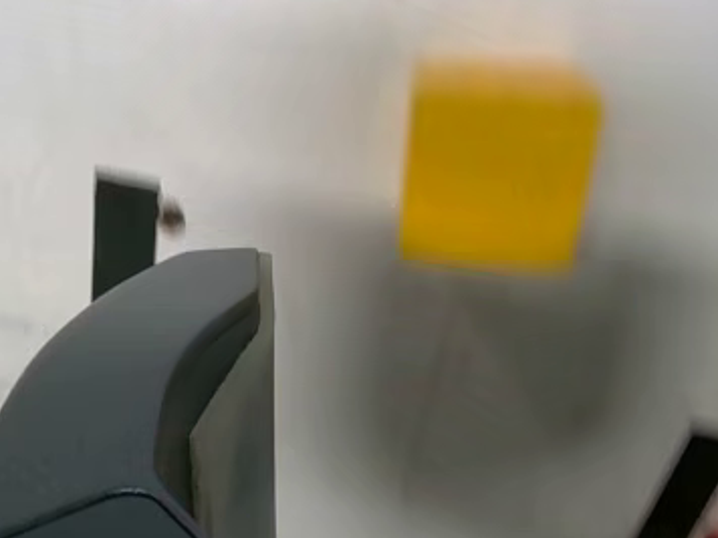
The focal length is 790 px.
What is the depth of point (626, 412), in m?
0.240
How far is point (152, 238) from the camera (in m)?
0.239
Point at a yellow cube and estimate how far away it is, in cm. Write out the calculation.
Location: (503, 129)
Opposite edges: (408, 154), (589, 172)
Size in pixels = sqrt((589 - 408)^2 + (172 - 154)^2) = 182 px
Physical size: about 3.8 cm
Distance = focal length * physical size / size in pixels = 790 * 3.8 / 182 = 16.5 cm
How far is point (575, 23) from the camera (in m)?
0.189
